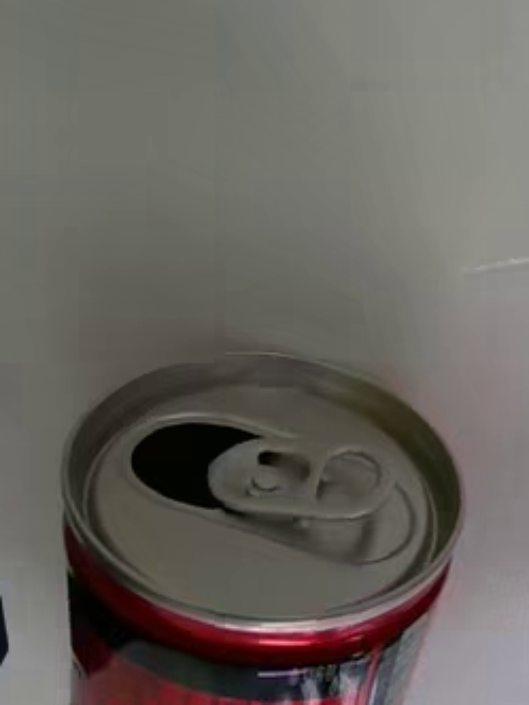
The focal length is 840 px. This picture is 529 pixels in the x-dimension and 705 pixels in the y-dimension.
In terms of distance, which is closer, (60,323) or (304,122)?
(304,122)

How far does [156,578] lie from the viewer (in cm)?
9.7

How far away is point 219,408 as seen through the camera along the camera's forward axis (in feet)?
0.41

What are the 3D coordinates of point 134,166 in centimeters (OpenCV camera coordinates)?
(-1.9, -2.7, 12.3)

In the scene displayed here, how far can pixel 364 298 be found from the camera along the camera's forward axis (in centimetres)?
12.5

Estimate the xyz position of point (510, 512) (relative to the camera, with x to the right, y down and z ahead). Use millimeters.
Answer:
(42, 27, 139)

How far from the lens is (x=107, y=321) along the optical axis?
13.8 cm

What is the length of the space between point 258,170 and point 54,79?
0.102 ft

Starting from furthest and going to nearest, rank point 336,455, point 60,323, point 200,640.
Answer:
1. point 60,323
2. point 336,455
3. point 200,640

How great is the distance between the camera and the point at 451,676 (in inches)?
6.44

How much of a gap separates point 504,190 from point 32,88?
0.07 metres

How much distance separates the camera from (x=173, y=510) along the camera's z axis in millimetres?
107

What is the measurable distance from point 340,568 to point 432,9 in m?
0.07

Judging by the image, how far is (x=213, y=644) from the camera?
9.5 cm

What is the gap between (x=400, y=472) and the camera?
117mm

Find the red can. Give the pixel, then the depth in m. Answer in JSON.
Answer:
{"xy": [243, 684], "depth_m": 0.097}

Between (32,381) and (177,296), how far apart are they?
0.03 m

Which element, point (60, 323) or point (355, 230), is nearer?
point (355, 230)
